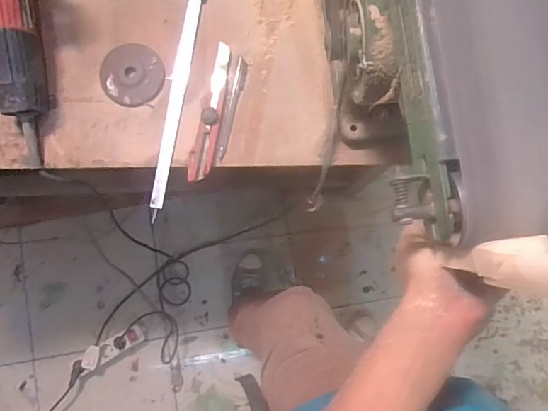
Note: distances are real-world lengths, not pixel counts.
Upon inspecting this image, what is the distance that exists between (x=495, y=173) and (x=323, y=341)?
37.7 cm

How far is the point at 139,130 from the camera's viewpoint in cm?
58.7

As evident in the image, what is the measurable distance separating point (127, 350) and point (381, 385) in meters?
1.057

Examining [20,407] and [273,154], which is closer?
[273,154]

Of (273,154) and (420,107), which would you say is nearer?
(420,107)

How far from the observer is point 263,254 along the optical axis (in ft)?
4.187

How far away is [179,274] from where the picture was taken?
124.1 centimetres

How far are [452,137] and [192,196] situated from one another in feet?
3.256

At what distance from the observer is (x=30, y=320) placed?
1.248m

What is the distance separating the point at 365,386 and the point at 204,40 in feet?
1.582

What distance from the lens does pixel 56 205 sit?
144.7 centimetres

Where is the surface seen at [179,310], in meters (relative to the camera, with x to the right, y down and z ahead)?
(-0.274, 0.305, 1.245)

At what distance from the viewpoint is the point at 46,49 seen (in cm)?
59.1

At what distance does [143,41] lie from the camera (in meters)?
0.600

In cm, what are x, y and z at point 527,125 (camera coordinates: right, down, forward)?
(17.8, -5.7, 30.2)

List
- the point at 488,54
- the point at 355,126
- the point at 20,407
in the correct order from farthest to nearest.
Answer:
the point at 20,407 > the point at 355,126 > the point at 488,54

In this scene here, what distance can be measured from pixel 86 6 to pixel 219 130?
263 mm

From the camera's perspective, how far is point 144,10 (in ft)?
1.980

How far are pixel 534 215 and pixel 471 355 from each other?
106.2 centimetres

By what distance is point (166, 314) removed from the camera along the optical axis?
1235mm

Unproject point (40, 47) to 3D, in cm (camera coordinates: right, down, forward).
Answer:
(-31.5, -21.3, 57.7)

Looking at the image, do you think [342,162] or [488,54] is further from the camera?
[342,162]

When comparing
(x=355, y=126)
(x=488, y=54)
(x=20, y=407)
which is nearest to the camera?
(x=488, y=54)
